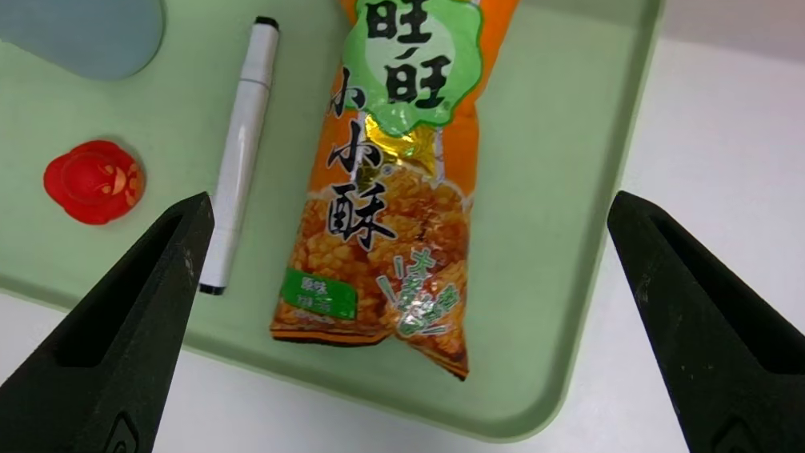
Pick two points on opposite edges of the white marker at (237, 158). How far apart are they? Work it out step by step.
Real span ≈ 15.2 cm
Endpoints: (208, 293), (269, 18)
Span in the image = √((269 − 208)² + (293 − 18)²) = 282 px
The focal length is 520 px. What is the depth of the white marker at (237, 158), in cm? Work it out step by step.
Depth = focal length × real span / span in the image = 520 × 15.2 / 282 = 28.0 cm
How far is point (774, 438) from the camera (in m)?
0.067
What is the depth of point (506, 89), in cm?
27.7
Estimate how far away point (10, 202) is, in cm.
30.7
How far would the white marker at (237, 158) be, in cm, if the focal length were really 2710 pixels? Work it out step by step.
Depth = focal length × real span / span in the image = 2710 × 15.2 / 282 = 146.1 cm
